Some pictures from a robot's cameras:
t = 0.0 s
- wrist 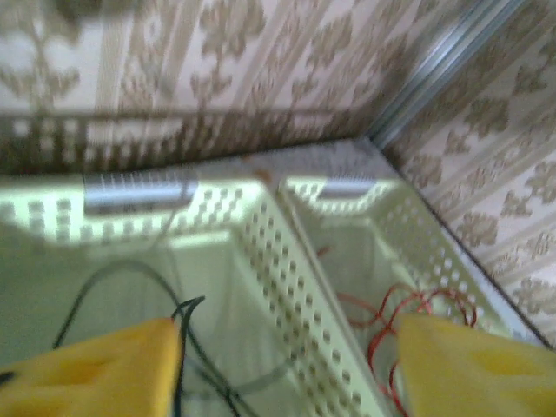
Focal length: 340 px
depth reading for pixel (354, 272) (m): 0.407
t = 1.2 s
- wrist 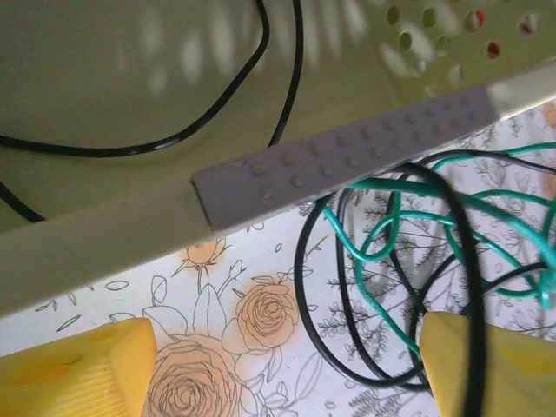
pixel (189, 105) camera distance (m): 0.144
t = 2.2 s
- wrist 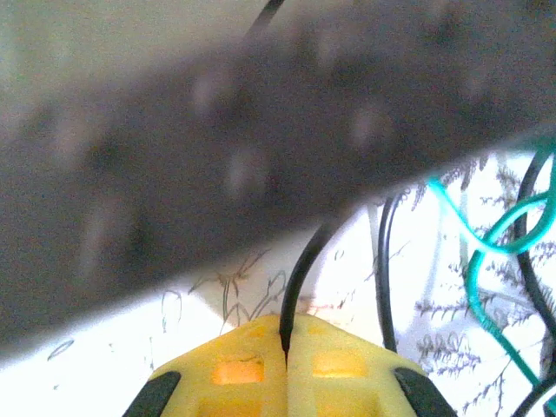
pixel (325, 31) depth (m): 0.108
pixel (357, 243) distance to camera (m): 0.102
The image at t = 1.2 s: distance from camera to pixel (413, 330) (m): 0.161
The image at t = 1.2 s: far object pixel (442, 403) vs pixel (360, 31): pixel (360, 31)
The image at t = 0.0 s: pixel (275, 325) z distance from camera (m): 0.303
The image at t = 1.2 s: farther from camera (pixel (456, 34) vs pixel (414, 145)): pixel (456, 34)
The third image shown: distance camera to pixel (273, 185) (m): 0.101
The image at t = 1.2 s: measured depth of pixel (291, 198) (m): 0.060
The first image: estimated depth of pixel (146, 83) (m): 0.283
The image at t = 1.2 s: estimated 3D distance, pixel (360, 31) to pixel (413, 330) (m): 0.160
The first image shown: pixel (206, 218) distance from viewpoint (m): 0.306
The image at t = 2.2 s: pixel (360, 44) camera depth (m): 0.109
